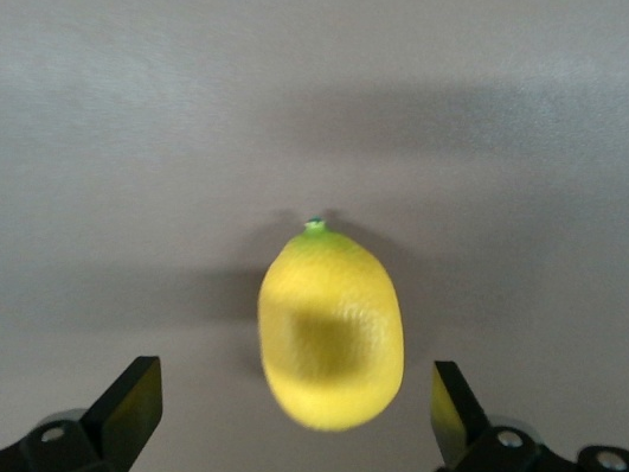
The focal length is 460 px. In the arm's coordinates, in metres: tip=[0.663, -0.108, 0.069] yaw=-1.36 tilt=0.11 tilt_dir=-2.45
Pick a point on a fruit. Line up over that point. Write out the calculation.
Fruit: at (332, 330)
Spot straight below the gripper: (297, 355)
Gap right in the image ≈ 0.014 m
Gap up in the image ≈ 0.010 m
Image right, in the arm's axes = (cos(yaw), sin(yaw)) = (cos(-1.36), sin(-1.36)) = (0.209, -0.978)
Image up, in the arm's axes = (-sin(yaw), cos(yaw)) = (0.978, 0.209)
Move = gap right * image right + gap up * image up = 0.014 * (0.209, -0.978) + 0.010 * (0.978, 0.209) = (0.013, -0.012) m
Target = tip + move = (0.663, -0.108) + (0.013, -0.012) = (0.676, -0.120) m
Distance to move = sqrt(0.013^2 + (-0.012)^2) = 0.018 m
Lined up before moving (within 0.02 m)? 0.018 < 0.02, so yes
